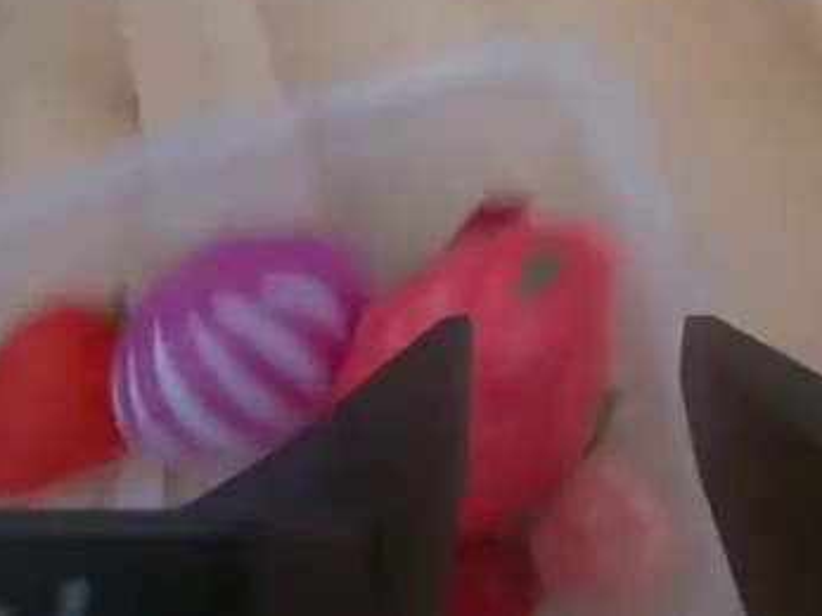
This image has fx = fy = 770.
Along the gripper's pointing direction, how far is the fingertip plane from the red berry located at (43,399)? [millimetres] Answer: Roughly 60 mm.
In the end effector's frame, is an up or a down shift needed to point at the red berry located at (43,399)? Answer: Go down.
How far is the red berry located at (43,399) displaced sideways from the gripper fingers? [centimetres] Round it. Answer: Around 12 cm to the left.
